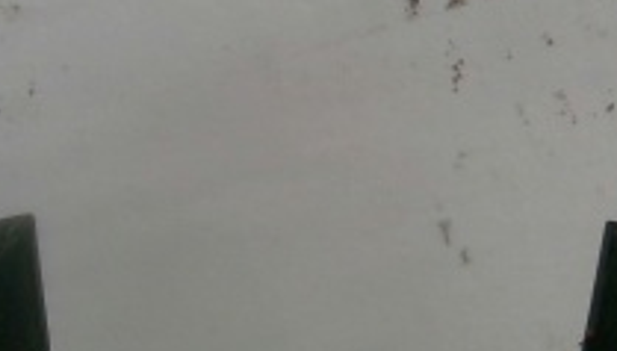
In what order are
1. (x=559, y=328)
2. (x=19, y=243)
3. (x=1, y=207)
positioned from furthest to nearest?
(x=559, y=328), (x=1, y=207), (x=19, y=243)

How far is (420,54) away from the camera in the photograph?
7.28 inches

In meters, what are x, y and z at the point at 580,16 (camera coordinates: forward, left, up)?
(0.189, -0.075, 0.044)

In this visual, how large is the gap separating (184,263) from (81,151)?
44mm

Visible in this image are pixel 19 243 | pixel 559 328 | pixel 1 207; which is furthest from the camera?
pixel 559 328

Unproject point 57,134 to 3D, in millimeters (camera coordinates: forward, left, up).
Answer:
(176, 71, 12)

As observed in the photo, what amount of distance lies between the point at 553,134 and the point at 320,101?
0.223 feet

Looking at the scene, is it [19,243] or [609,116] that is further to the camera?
[609,116]

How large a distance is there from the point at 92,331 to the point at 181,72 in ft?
0.264

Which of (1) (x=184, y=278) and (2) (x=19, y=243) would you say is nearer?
(2) (x=19, y=243)

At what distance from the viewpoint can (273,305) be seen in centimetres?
18.8

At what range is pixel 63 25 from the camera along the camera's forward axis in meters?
0.173

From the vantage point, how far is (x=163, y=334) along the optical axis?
18.5 centimetres

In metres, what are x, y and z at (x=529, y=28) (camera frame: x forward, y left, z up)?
(0.187, -0.061, 0.041)

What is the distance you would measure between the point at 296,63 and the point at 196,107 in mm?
31

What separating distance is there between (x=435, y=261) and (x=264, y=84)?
72mm

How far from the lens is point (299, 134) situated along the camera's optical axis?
0.183 meters

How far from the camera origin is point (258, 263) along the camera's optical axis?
0.186m

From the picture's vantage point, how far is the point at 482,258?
0.634 ft

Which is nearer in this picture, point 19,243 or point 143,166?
point 19,243

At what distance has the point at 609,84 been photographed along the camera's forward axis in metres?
0.192

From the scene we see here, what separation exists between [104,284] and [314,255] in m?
0.062

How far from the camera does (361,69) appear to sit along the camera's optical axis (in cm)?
18.3
